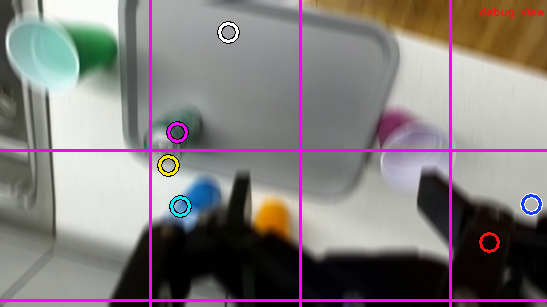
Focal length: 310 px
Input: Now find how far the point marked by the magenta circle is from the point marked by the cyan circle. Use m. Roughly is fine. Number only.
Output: 0.12
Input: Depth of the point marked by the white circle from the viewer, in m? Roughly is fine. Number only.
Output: 0.47
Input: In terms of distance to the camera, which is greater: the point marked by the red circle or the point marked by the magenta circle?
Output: point marked by the magenta circle
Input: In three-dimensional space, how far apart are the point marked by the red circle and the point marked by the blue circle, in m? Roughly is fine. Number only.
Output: 0.60
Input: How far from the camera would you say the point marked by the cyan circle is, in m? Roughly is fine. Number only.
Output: 0.49
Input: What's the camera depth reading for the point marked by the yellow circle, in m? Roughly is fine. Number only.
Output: 0.56
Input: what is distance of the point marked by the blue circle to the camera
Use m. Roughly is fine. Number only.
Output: 0.54
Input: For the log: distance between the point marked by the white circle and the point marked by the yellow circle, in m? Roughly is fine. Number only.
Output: 0.26
